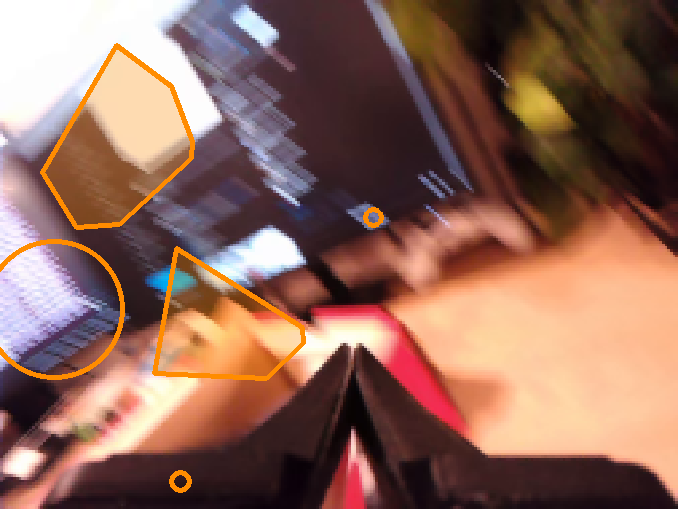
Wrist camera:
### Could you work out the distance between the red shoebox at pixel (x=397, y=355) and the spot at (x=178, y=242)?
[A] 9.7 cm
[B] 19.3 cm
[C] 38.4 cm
C

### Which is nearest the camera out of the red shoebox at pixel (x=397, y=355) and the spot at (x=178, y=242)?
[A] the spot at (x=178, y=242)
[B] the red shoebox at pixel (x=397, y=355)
B

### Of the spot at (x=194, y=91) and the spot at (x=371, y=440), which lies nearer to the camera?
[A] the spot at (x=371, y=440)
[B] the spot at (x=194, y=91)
A

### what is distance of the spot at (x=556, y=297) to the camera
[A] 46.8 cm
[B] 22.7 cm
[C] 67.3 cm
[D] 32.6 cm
A

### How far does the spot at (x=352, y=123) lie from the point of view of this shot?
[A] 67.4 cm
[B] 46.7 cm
B

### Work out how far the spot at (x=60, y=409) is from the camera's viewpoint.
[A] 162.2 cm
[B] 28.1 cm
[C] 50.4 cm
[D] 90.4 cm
D

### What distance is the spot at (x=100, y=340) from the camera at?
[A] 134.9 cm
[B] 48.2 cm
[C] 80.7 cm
C

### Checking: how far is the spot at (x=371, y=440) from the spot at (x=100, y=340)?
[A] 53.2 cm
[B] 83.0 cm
B

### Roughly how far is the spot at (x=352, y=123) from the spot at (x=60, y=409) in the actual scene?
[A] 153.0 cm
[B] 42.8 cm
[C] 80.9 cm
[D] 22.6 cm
C

